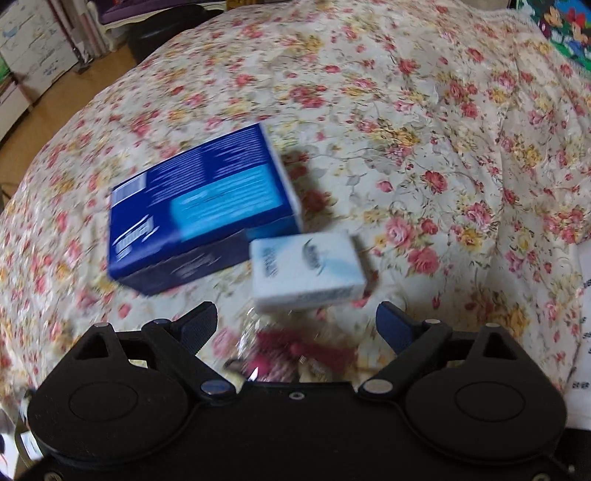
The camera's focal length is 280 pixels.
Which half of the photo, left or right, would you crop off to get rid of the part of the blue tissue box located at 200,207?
left

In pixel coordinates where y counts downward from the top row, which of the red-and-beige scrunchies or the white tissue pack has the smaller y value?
the white tissue pack

